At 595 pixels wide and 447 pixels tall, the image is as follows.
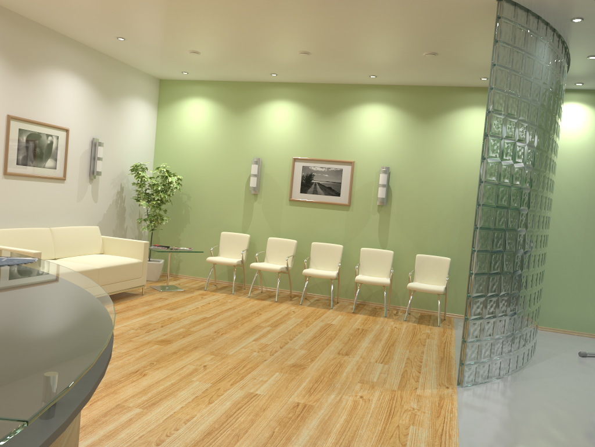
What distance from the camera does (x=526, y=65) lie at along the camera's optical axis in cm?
462

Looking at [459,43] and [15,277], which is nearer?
[15,277]

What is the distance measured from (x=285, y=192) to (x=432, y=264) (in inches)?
100

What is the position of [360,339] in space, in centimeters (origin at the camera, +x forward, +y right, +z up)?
(582, 71, -131)

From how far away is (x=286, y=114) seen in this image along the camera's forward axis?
8224mm

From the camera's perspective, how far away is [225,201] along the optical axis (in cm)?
856

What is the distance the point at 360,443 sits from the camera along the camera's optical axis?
10.7 feet

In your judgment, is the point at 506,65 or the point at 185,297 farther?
the point at 185,297

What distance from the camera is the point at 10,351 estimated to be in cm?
106

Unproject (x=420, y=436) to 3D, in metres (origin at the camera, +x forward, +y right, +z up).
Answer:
(3.45, 0.82, -1.43)

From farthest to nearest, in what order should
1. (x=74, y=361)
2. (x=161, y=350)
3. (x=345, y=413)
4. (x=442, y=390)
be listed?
(x=161, y=350)
(x=442, y=390)
(x=345, y=413)
(x=74, y=361)

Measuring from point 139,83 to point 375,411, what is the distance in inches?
260

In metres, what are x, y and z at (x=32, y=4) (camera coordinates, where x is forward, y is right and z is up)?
(5.61, -2.89, 2.38)

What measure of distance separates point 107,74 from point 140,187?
172 centimetres

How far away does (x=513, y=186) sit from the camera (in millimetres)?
4683

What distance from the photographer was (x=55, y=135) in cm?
669

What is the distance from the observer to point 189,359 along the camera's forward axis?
4.58 m

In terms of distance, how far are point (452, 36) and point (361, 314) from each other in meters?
3.77

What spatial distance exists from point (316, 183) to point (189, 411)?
5.07 metres

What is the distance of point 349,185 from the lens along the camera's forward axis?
7955 mm

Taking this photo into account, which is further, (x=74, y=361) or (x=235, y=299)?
(x=235, y=299)

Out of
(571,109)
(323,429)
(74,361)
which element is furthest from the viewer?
(571,109)

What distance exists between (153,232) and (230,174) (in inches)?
69.2
